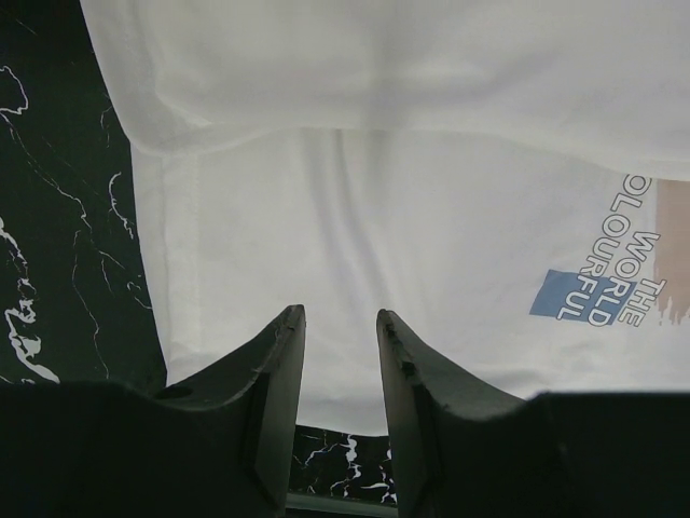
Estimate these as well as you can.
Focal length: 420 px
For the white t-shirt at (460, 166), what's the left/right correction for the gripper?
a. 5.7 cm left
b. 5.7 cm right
b
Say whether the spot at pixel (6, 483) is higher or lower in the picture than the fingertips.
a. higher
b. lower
b
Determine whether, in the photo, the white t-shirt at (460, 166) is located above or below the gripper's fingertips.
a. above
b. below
a
